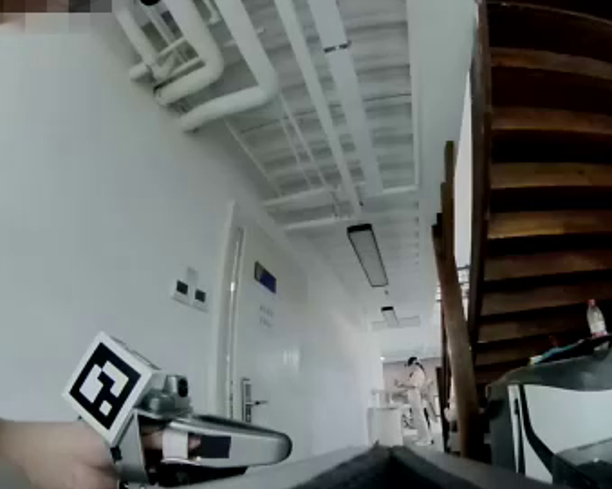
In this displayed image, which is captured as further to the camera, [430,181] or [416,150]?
[430,181]

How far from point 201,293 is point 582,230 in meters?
2.10

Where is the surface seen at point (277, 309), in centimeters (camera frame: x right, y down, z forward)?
(-21.0, 44.1, 189.8)

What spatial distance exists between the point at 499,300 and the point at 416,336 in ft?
7.62

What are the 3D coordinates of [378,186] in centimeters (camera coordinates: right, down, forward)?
(47.2, -40.5, 184.2)

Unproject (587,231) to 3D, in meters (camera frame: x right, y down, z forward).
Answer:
(1.562, -0.181, 1.051)

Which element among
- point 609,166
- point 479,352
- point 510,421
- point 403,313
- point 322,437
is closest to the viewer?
point 510,421

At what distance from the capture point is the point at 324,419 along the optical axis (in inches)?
81.77

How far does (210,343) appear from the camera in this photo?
4.216 feet

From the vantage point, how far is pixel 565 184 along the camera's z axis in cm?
101.6

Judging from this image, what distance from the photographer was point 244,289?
1.62 m

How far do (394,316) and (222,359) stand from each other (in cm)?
280.6

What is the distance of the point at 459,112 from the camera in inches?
51.28

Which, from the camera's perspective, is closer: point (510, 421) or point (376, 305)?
point (510, 421)

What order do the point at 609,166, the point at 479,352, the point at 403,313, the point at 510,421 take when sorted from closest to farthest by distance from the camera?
1. the point at 510,421
2. the point at 609,166
3. the point at 479,352
4. the point at 403,313

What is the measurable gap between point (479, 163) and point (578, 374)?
104.8 centimetres

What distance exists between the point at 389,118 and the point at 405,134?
0.588ft

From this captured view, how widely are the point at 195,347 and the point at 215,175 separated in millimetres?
962

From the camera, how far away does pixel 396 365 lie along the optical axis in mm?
3505

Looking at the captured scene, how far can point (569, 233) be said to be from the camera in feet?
3.60

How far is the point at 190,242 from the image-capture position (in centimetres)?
136.6

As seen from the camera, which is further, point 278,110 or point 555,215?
point 278,110

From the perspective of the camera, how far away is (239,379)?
1.33m
